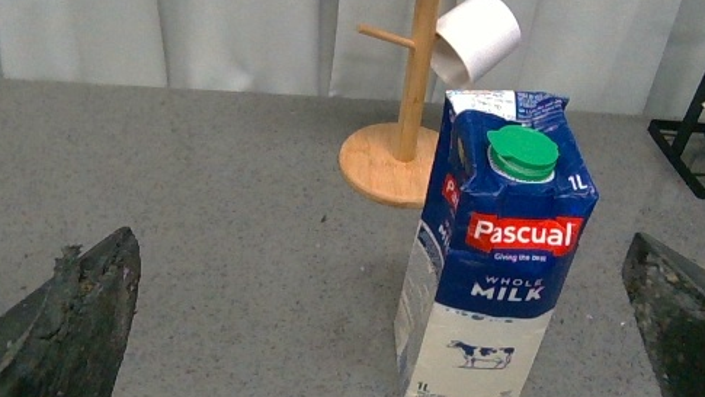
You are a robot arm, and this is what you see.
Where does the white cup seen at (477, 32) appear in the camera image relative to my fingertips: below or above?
Above
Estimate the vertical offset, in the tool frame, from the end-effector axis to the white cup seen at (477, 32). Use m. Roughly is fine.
0.10 m down
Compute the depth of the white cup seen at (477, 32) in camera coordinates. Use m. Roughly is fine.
Approx. 0.51 m
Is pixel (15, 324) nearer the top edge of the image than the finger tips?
No
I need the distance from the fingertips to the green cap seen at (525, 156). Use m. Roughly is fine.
Approx. 0.19 m
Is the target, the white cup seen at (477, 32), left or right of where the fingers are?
Right
